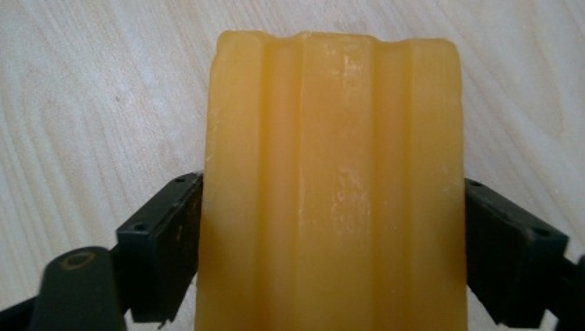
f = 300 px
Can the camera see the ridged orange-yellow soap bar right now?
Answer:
yes
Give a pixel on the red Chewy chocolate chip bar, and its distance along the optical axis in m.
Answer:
not found
